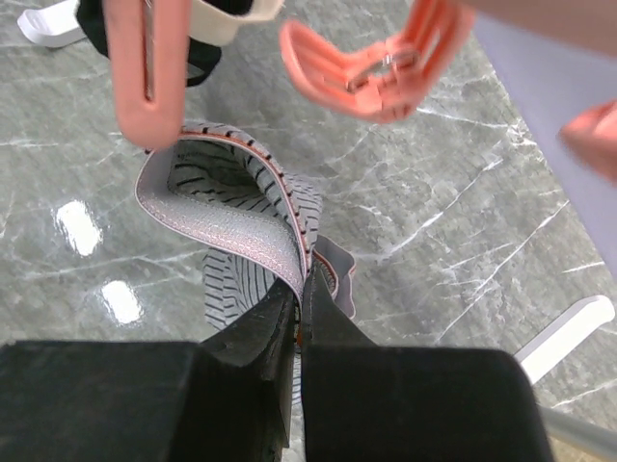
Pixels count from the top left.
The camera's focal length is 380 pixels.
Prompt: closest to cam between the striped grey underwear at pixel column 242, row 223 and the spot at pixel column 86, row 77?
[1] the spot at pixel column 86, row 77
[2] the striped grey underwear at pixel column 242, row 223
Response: 2

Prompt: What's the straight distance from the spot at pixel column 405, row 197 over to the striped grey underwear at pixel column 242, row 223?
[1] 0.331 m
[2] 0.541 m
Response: 1

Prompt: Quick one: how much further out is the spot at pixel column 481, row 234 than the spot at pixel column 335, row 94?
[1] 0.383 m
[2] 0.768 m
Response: 1

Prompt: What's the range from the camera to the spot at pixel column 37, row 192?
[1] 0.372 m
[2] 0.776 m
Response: 1

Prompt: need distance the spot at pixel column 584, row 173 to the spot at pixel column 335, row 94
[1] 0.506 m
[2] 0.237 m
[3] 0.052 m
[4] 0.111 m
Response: 1

